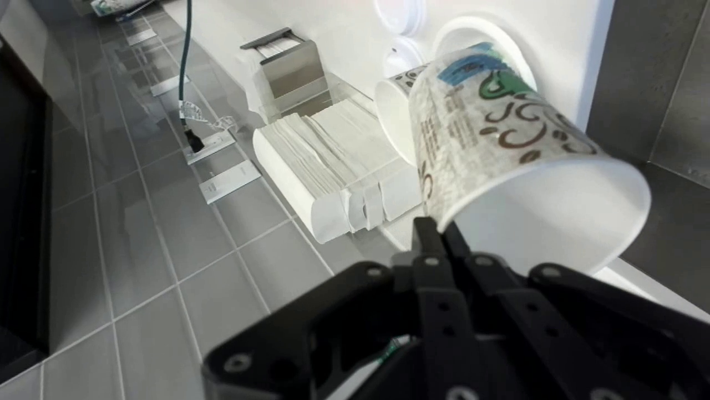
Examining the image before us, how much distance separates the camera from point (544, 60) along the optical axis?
1.105 ft

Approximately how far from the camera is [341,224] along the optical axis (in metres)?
0.562

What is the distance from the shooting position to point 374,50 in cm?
57.1

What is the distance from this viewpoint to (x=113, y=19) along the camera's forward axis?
5.801 ft

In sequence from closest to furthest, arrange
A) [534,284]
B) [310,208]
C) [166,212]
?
[534,284], [310,208], [166,212]

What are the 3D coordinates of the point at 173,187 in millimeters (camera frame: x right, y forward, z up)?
(-361, 798, 27)

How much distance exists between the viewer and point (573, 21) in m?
0.300

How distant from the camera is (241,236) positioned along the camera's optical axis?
0.666 metres

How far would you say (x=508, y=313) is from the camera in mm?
97

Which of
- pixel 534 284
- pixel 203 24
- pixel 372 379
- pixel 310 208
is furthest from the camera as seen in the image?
pixel 203 24

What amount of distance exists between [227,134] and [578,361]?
902mm

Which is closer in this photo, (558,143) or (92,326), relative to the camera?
(558,143)

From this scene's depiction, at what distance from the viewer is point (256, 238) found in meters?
0.657

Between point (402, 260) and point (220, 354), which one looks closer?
point (220, 354)

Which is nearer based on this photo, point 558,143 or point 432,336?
point 432,336

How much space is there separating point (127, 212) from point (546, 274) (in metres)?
0.815

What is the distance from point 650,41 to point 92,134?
1.144m

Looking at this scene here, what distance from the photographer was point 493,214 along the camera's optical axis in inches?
8.23

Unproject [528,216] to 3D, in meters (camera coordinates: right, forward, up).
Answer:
(0.085, 0.202, -0.007)

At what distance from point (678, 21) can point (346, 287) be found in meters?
0.415

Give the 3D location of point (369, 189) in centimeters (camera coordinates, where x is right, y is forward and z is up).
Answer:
(1.5, 54.8, 1.6)

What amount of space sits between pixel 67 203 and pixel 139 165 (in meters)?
0.153

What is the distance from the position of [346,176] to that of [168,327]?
12.70 inches
